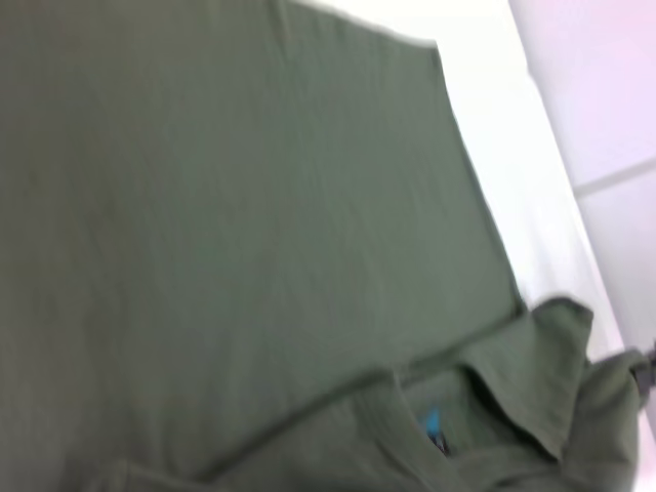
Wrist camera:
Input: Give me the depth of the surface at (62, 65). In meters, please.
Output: 0.267
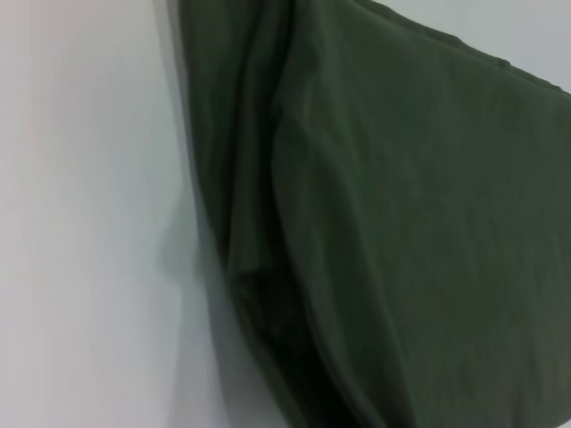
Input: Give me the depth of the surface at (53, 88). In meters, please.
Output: 0.174
